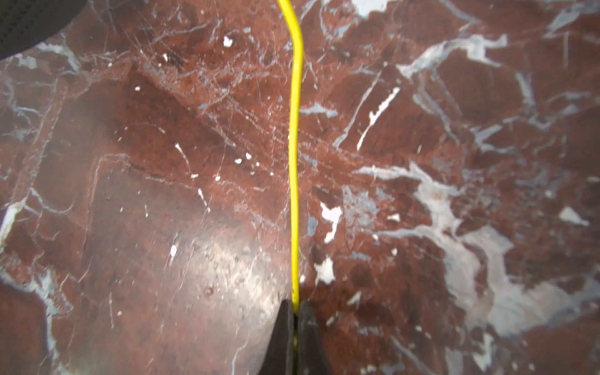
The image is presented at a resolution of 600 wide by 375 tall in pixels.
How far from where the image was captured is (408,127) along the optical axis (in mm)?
95

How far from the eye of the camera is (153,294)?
11.8 centimetres

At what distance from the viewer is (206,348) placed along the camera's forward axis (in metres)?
0.108

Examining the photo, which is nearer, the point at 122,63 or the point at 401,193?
the point at 401,193

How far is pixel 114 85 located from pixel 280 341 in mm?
172

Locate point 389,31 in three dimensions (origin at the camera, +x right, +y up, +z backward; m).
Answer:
(0.046, 0.070, -0.100)

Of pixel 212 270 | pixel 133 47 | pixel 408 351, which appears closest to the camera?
pixel 408 351

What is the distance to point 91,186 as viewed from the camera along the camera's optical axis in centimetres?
13.5

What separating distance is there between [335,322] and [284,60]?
12.4cm

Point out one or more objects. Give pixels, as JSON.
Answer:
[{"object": "cable", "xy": [294, 162]}]

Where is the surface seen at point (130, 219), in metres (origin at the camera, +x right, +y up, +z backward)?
(-0.097, -0.017, -0.126)

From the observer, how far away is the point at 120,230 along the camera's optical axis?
12.7cm

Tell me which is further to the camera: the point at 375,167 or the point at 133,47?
the point at 133,47

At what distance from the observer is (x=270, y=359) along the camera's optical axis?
0.063 meters

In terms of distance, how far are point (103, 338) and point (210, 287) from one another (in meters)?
0.076

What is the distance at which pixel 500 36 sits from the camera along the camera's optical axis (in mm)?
90

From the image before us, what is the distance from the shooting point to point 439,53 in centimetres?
9.5
